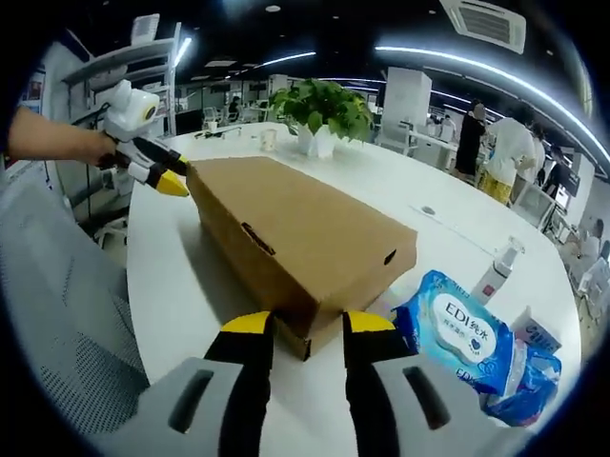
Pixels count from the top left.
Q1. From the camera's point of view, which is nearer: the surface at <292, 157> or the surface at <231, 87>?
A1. surface at <292, 157>

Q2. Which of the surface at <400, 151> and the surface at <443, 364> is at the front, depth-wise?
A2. surface at <443, 364>

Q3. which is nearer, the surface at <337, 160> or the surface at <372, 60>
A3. surface at <337, 160>

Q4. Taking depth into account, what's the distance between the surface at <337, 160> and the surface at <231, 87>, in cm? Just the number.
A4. 721.5

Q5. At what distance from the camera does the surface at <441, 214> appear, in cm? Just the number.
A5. 42.5

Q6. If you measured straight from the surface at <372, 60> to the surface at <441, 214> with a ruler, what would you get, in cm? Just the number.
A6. 576.3

